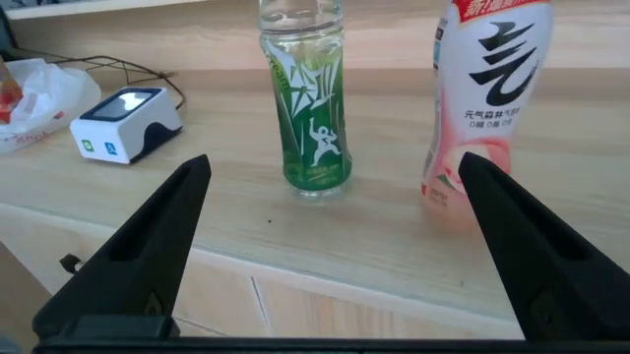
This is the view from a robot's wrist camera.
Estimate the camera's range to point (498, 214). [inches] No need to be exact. 4 inches
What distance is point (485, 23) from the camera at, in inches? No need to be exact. 7 inches
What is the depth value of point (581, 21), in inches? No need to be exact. 19 inches
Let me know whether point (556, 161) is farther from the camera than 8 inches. yep
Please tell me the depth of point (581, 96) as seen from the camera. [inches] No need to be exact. 17 inches
